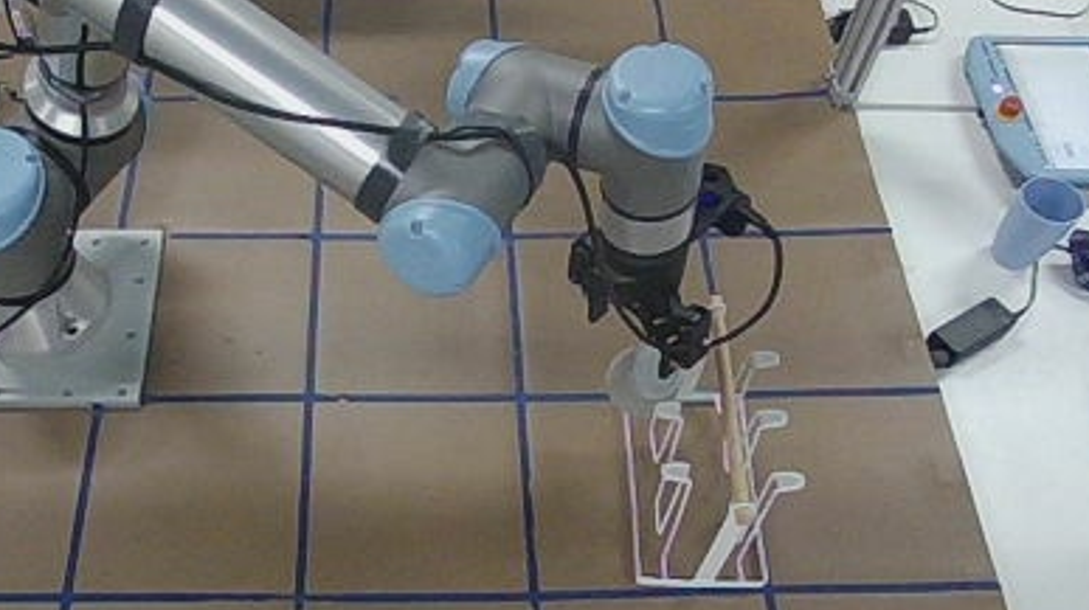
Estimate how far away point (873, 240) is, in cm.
128.2
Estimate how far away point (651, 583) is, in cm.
106.2
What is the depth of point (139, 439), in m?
1.153
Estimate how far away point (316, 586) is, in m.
1.065
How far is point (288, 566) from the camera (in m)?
1.079
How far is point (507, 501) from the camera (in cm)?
111.0
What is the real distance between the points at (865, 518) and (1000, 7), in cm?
103.1
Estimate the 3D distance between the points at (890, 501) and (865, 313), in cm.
24.9
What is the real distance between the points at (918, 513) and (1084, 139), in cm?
71.7
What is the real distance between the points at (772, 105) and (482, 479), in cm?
69.9
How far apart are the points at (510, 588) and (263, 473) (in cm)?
29.5
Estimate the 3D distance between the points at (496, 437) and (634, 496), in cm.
16.3
